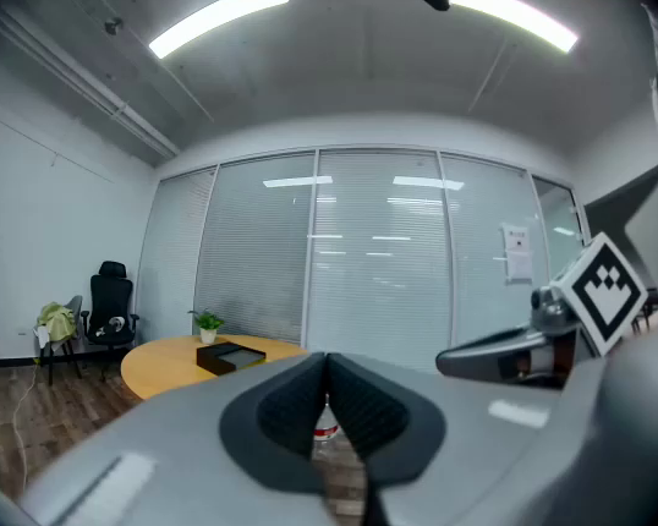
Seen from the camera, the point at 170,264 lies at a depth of 154.9 centimeters.
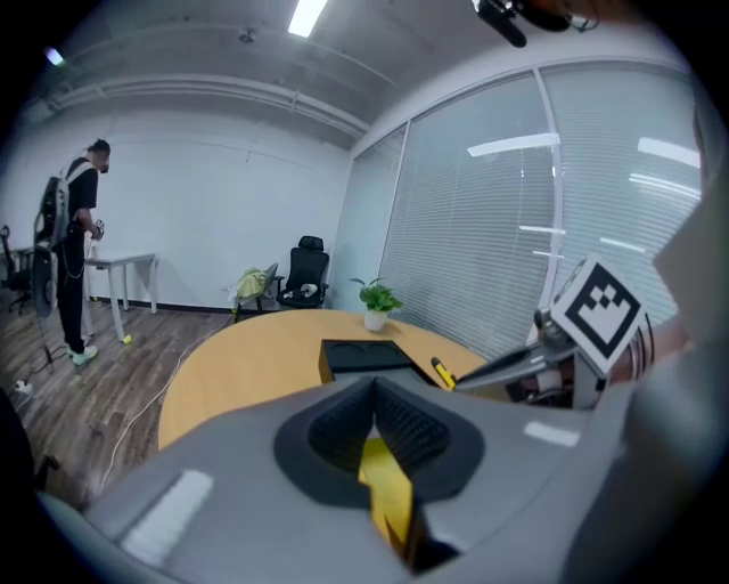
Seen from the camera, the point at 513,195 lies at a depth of 58.6 centimeters.
